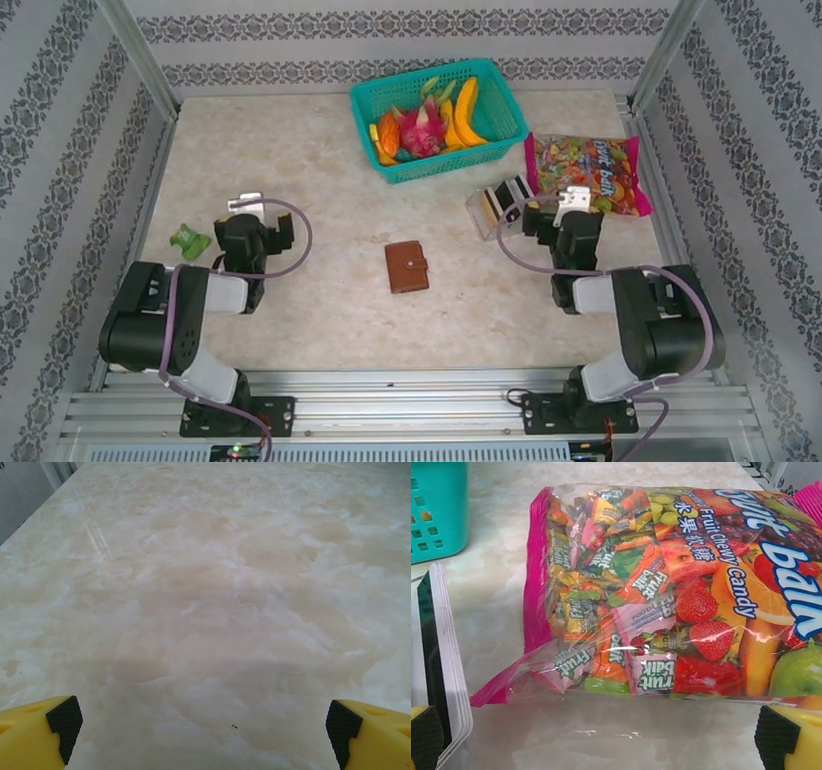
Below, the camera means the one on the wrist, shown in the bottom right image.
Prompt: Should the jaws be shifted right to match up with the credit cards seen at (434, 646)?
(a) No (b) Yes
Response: a

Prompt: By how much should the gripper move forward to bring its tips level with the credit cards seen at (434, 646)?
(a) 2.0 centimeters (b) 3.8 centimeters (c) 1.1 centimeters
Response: b

